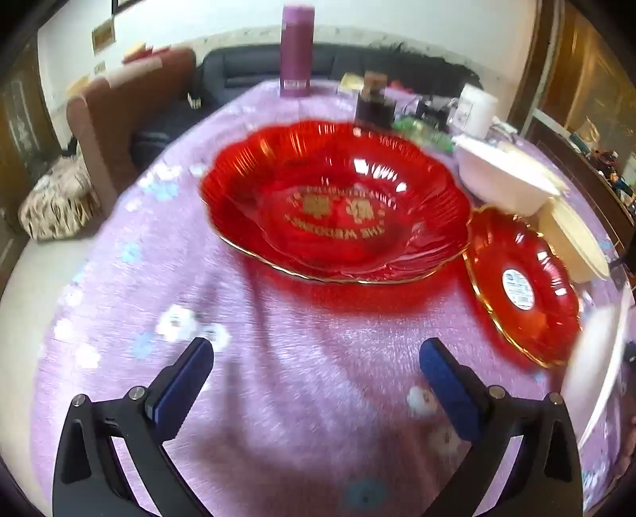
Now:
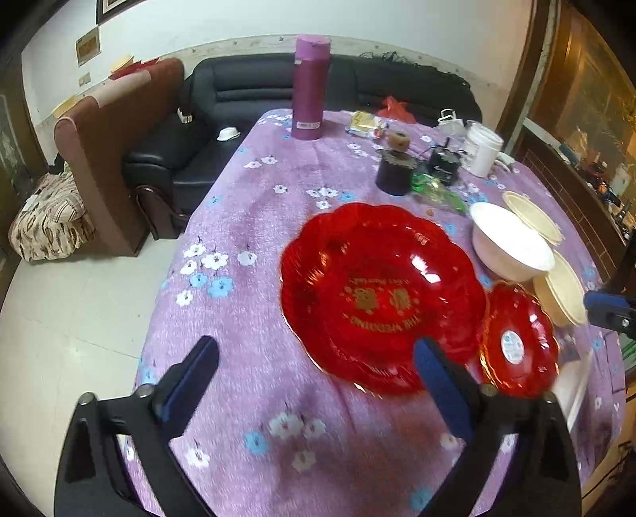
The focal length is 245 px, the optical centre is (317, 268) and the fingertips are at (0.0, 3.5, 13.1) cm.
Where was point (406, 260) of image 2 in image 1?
[371, 174]
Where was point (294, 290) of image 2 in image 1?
[226, 185]
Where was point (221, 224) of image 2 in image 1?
[184, 147]
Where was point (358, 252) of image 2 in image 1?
[314, 163]
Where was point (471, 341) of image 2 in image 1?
[452, 253]
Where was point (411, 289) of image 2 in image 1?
[375, 202]
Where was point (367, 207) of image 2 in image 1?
[327, 123]
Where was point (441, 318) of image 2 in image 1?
[410, 228]
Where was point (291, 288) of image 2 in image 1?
[222, 183]
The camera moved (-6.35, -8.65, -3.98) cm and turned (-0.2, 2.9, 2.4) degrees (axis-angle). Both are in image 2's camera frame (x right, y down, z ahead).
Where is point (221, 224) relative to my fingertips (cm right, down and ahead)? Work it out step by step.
Same point in image 1: (184, 147)
Lens distortion: too large to triangulate
Depth by eye: about 27.4 cm
Right of the camera: about -11.4 cm
Down from the camera: about -5.2 cm
Offset = (right, down, depth) - fingertips = (-11.4, -5.2, 27.4) - (0.0, 3.5, 13.1) = (-11.4, -8.7, 14.3) cm
Would the fingertips close on that exact spot? no
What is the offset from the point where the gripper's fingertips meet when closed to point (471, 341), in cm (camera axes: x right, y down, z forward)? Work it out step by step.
Same point in image 1: (452, 253)
Lens distortion: too large to triangulate
Depth by eye: about 18.6 cm
Right of the camera: about 14.3 cm
Down from the camera: about 6.8 cm
Offset = (right, down, depth) - fingertips = (14.3, 6.8, 18.6) - (0.0, 3.5, 13.1) = (14.3, 3.3, 5.5) cm
Would the fingertips close on that exact spot? no
